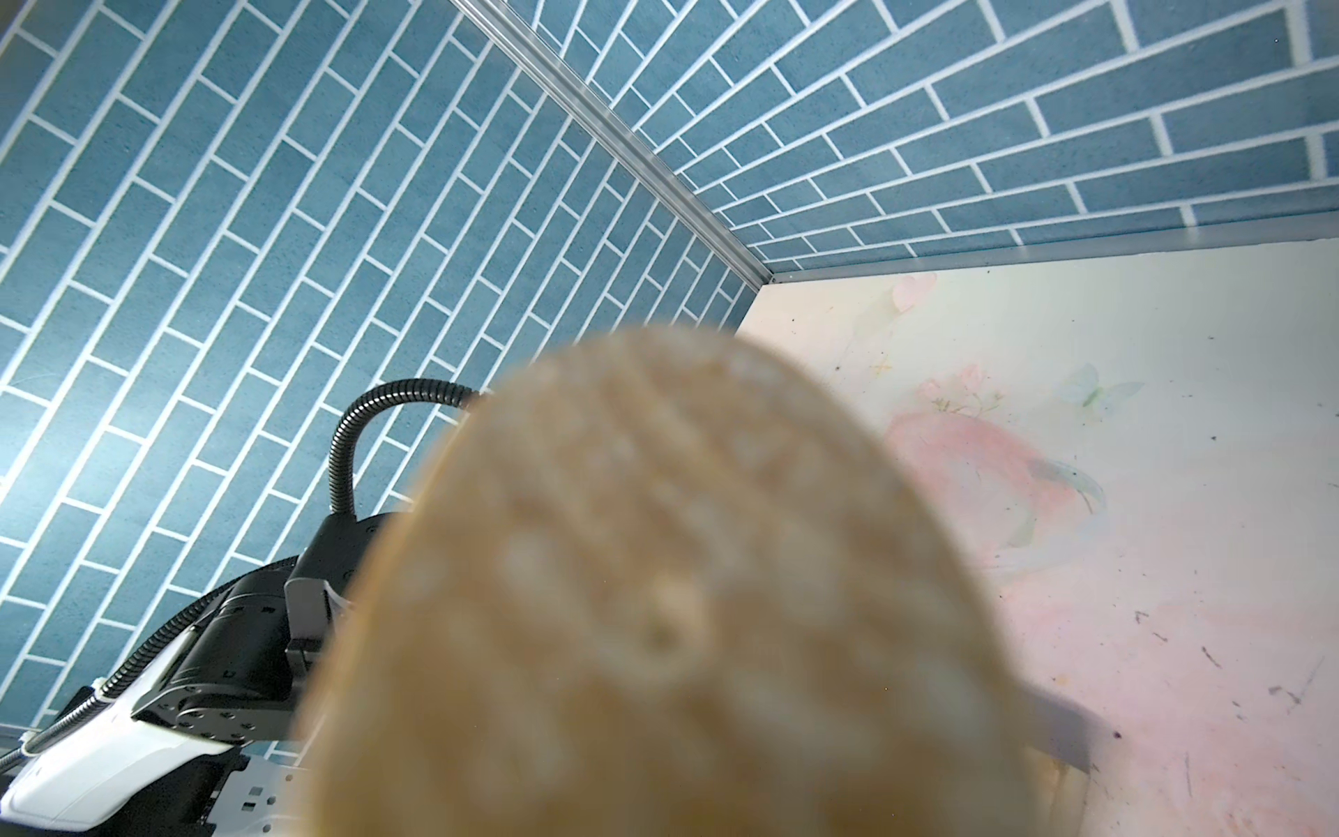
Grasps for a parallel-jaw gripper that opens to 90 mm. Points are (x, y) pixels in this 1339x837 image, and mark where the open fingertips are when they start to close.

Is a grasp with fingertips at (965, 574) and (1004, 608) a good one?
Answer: No

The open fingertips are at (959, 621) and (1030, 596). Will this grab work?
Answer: Yes

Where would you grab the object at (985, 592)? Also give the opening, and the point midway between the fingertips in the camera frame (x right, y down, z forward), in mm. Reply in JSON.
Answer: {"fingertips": [[963, 598], [1005, 579]], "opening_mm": 31, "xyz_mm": [224, 105, 342]}

